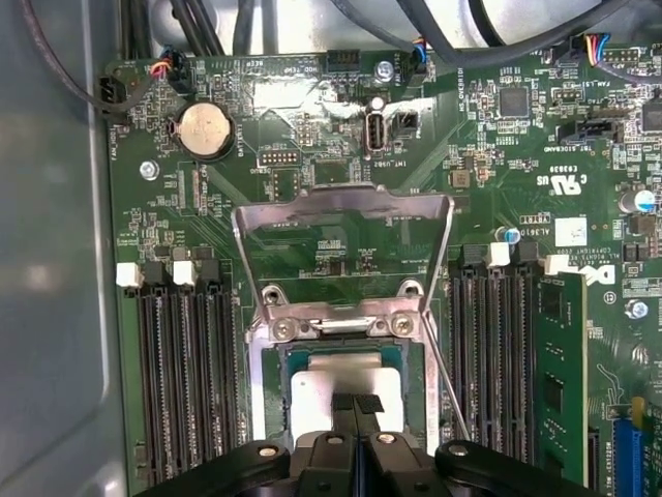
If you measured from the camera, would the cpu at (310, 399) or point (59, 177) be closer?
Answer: Point (59, 177)
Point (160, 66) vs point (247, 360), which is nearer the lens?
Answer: Point (160, 66)
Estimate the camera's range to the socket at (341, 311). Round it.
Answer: 6 inches
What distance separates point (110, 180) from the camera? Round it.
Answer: 6 inches
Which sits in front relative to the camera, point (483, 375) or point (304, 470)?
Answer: Point (304, 470)
